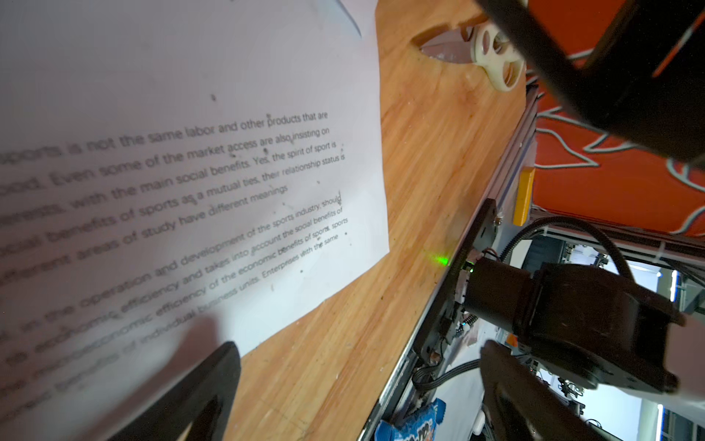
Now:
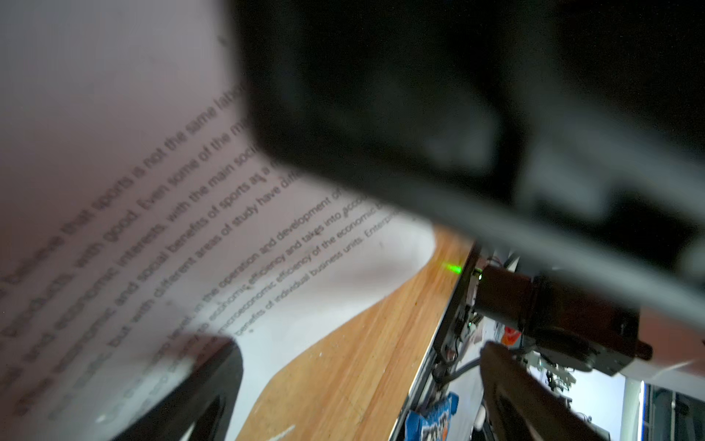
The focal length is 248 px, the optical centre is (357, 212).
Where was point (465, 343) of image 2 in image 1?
[455, 344]
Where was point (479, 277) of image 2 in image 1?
[470, 271]
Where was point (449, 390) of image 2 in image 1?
[435, 397]
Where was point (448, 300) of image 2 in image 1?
[432, 296]
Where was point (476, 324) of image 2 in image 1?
[470, 324]
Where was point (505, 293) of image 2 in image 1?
[500, 291]
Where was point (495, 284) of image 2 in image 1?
[489, 280]
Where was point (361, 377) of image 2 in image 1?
[300, 385]
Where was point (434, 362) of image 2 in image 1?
[415, 365]
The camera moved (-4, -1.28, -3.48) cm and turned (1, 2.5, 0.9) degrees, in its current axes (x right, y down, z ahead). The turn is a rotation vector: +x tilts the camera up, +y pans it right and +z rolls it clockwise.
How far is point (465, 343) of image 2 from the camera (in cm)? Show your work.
In image 1: (455, 344)
Lens distortion: small, but non-square pixels can throw off triangulation
Estimated depth ≈ 37.7 cm
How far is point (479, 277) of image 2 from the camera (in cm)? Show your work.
In image 1: (470, 271)
Lens distortion: small
Without the rotation = (470, 271) rotated by (-1, -2.5, -0.9) degrees = (459, 273)
Shift in x = 459 − 479 = -20 px
Pixels from centre = 459 − 357 = 102 px
Depth = (focal length × move right − pixels from centre × move ahead) ÷ shift = (248 × (-4) − 102 × (-3.48)) ÷ (-20) = (-992 − (-354.96)) ÷ (-20) = -637.04 ÷ (-20) = 31.9 cm
